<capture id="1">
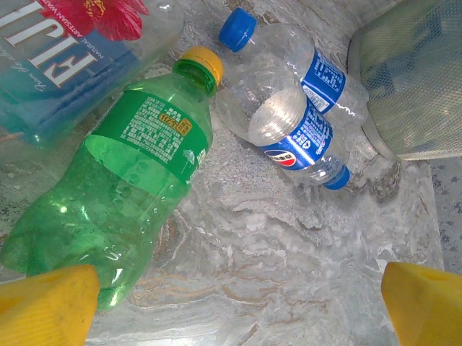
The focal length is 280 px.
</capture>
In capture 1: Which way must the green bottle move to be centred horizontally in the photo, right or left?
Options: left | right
right
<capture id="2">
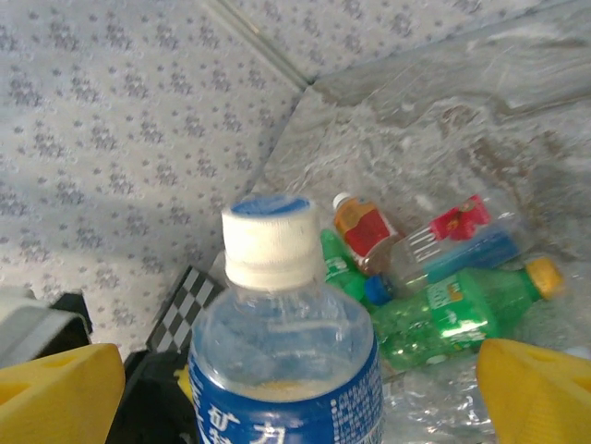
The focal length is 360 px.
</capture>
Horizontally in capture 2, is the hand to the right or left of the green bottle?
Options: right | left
left
